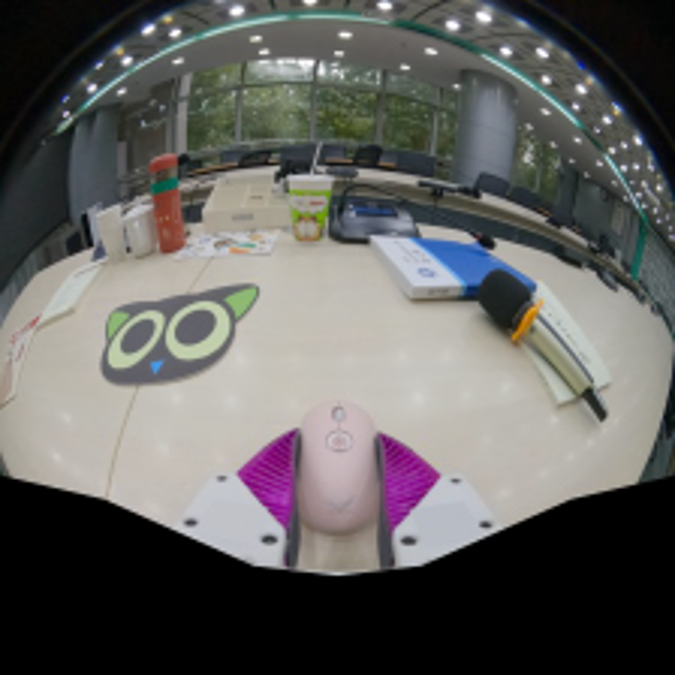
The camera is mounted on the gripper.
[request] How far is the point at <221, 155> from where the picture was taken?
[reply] 321.3 centimeters.
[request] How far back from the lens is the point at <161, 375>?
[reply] 22.9 centimeters.
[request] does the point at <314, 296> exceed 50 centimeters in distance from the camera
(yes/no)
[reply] No.
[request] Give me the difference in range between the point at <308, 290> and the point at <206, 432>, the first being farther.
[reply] 17.4 centimeters.
